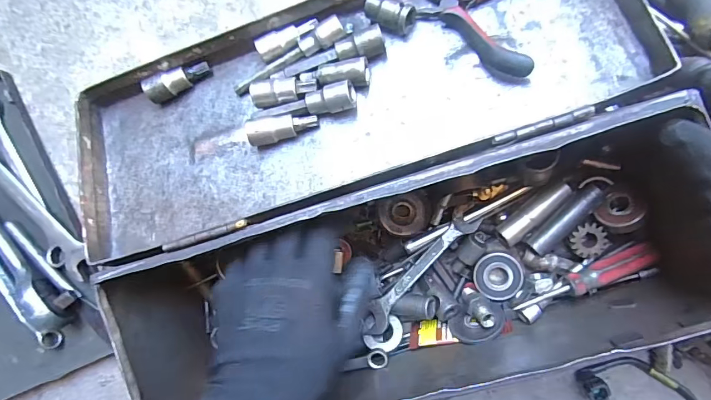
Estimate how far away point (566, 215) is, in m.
0.370
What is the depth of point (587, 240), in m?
0.376
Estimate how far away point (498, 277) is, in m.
0.399
